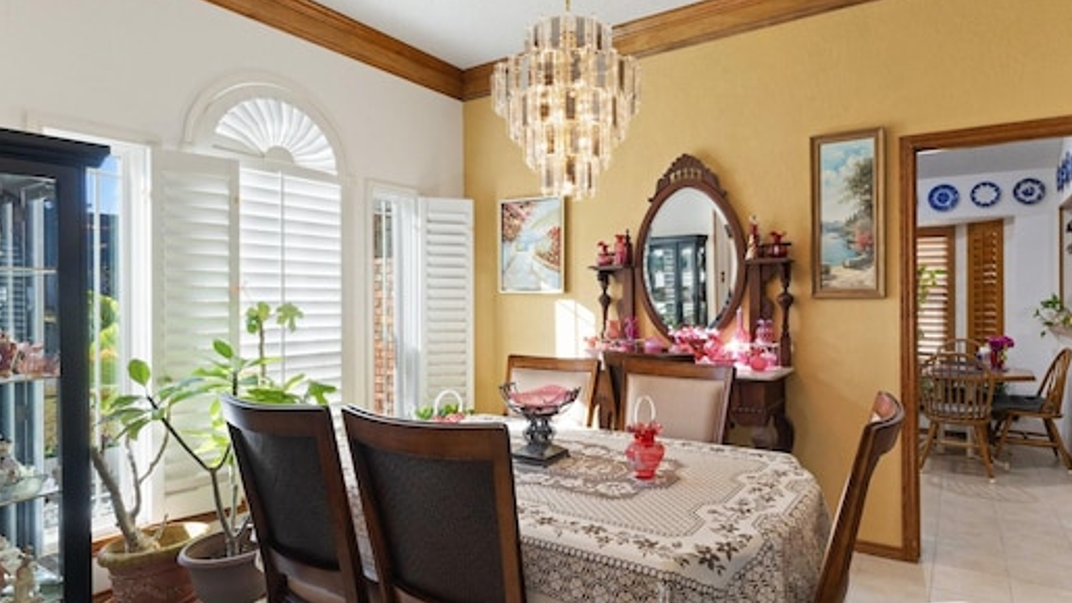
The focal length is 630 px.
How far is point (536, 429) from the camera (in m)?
2.080
